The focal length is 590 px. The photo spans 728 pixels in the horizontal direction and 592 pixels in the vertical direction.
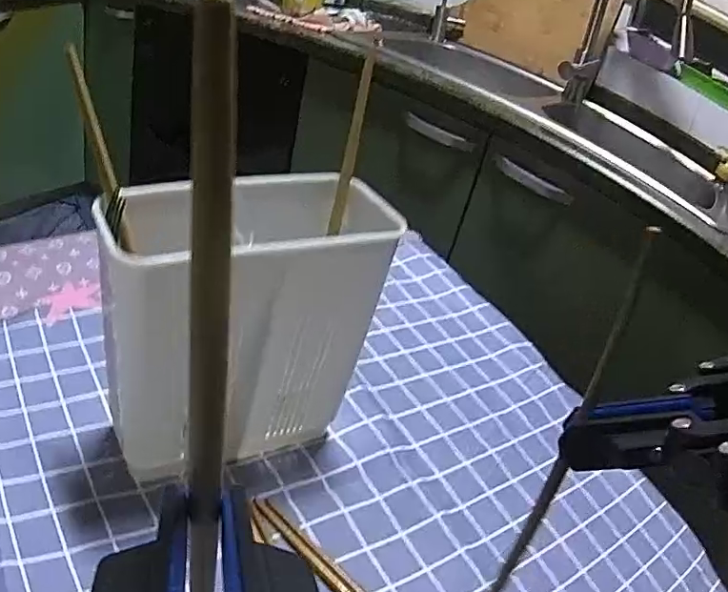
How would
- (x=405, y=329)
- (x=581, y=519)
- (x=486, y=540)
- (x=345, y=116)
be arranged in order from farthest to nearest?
1. (x=345, y=116)
2. (x=405, y=329)
3. (x=581, y=519)
4. (x=486, y=540)

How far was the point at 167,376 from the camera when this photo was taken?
26.3cm

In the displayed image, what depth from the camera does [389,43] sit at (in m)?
1.152

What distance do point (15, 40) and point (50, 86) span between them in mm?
201

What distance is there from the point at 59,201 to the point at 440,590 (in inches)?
74.82

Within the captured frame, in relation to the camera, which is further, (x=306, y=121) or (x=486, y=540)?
(x=306, y=121)

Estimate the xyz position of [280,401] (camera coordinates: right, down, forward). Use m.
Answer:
(-0.046, 0.059, 0.323)

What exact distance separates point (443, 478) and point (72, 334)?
0.929ft

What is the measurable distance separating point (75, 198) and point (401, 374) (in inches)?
69.38

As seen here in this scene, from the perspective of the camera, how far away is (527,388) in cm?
48.0

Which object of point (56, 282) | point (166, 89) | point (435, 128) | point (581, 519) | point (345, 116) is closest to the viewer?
point (581, 519)

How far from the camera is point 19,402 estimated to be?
32.6 centimetres

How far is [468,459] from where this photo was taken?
39.8cm

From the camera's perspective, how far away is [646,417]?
0.628ft

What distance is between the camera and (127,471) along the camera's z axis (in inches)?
12.27

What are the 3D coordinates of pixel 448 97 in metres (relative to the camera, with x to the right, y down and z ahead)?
(0.154, -0.327, 0.939)

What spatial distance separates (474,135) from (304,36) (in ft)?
1.288

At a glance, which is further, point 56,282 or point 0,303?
point 56,282

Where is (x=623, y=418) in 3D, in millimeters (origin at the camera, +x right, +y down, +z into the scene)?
(98, 41, 198)

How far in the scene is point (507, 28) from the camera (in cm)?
131.4

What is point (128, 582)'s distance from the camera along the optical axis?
8.0cm

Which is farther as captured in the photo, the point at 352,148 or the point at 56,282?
the point at 56,282

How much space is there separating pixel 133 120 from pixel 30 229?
519mm
